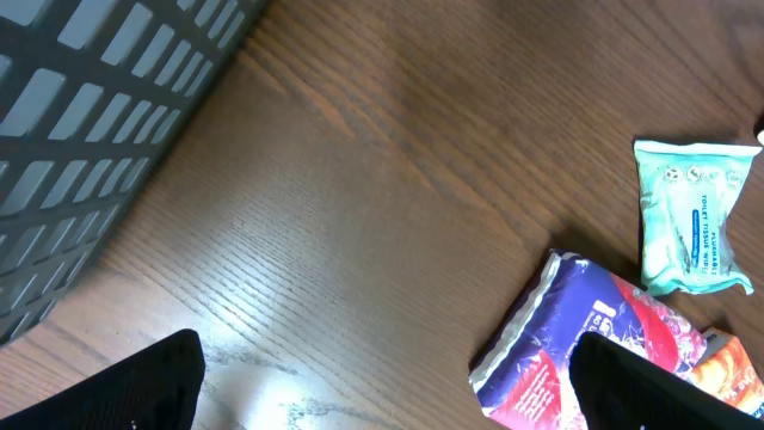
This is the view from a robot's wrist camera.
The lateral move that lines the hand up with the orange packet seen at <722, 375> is 10.6 inches right.
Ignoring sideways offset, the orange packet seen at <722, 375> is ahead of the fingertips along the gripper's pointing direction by 5.9 inches.
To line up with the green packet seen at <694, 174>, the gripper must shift right.
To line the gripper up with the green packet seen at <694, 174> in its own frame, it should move 9.3 inches right and 1.1 inches down.
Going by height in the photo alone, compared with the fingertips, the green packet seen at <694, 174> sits higher.
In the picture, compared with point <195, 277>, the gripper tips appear lower.
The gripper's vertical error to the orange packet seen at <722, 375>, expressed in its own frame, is 7.0 inches down.
